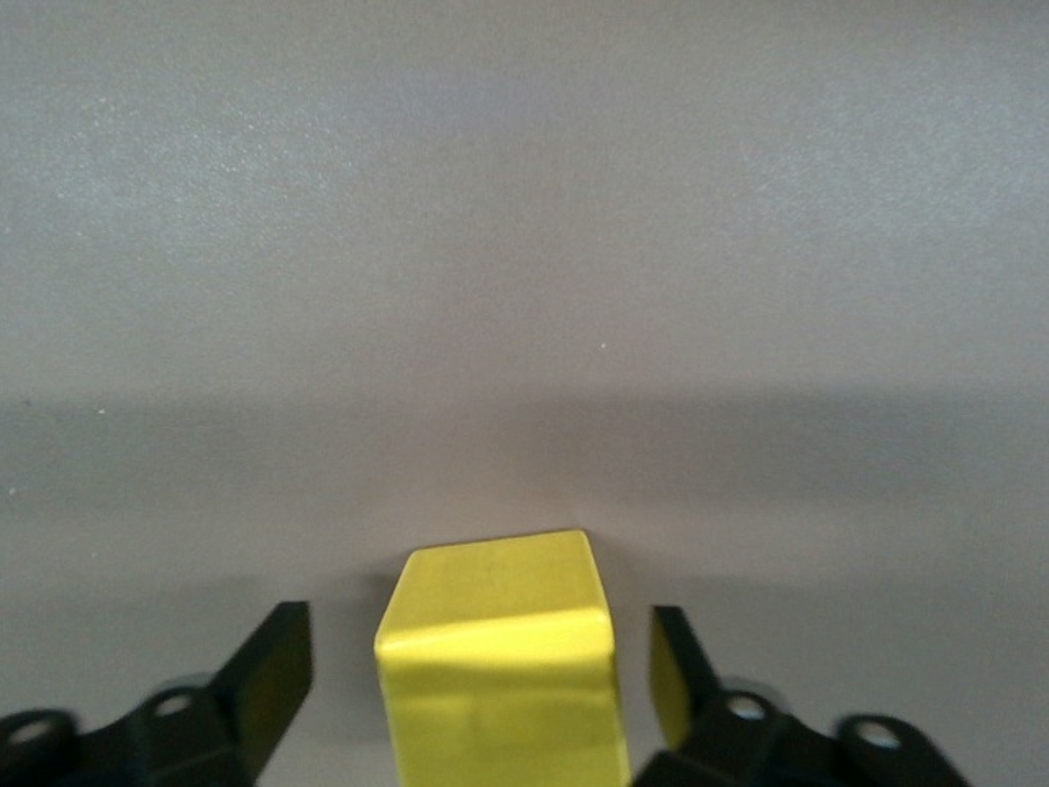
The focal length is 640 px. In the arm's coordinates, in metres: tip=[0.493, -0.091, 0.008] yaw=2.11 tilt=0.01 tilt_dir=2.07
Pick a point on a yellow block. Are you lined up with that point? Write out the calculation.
Yellow block: pixel (494, 640)
Spot straight below the gripper: (486, 626)
Error right in the image ≈ 0.003 m
Error up in the image ≈ 0.011 m (measured in the arm's xy plane; from this camera angle, the point appears below the landing spot)
Image right, in the arm's axes = (cos(yaw), sin(yaw)) = (cos(2.11), sin(2.11)) = (-0.513, 0.858)
Image up, in the arm's axes = (-sin(yaw), cos(yaw)) = (-0.858, -0.513)
Move = error right * image right + error up * image up = 0.003 * (-0.513, 0.858) + 0.011 * (-0.858, -0.513) = (-0.011, -0.003) m
Goal = tip + move = (0.493, -0.091) + (-0.011, -0.003) = (0.482, -0.094) m
Distance to move = sqrt((-0.011)^2 + (-0.003)^2) = 0.011 m
Lined up (within 0.02 m)? 0.011 < 0.02, so yes
